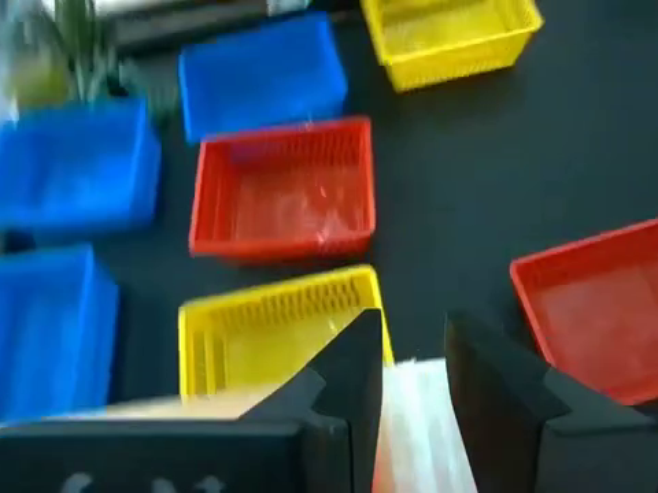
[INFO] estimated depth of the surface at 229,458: 3.6 centimetres
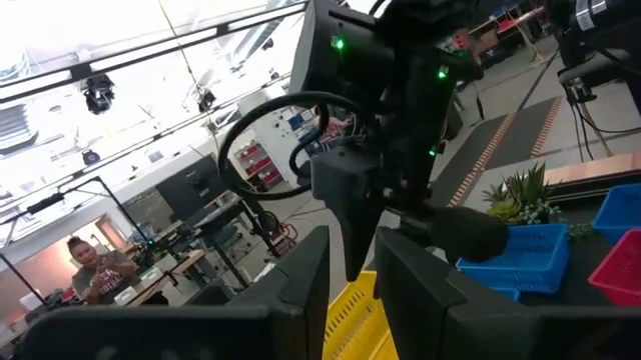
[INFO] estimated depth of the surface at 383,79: 23.3 centimetres
